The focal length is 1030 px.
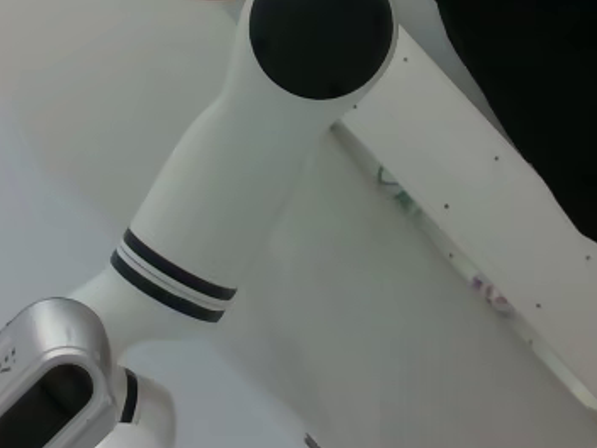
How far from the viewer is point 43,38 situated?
188.6 cm

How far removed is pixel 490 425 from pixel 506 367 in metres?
0.119

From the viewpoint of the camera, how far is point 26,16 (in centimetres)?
188.4

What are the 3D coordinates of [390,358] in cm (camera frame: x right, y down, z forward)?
(17.2, 25.2, 194.3)

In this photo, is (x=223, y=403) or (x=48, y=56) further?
(x=48, y=56)

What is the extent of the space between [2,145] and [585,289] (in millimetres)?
1419

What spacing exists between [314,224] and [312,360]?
258 mm

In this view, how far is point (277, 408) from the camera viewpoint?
793 millimetres

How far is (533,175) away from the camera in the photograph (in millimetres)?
1910

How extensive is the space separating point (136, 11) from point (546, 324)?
973 mm

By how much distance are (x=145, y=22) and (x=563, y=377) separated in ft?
3.495

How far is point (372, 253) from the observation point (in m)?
1.989

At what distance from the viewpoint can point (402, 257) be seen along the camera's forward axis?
2.014m

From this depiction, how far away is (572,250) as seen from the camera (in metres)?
1.918

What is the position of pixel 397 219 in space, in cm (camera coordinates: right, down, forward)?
(19.4, -0.8, 202.8)

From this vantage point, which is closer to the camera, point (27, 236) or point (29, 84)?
point (27, 236)

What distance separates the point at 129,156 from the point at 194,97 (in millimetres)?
177

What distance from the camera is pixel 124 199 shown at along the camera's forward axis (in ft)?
6.111

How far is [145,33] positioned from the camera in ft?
6.407

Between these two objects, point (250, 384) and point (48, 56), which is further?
point (48, 56)

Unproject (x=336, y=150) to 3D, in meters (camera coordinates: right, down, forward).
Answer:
(0.074, -0.144, 2.013)
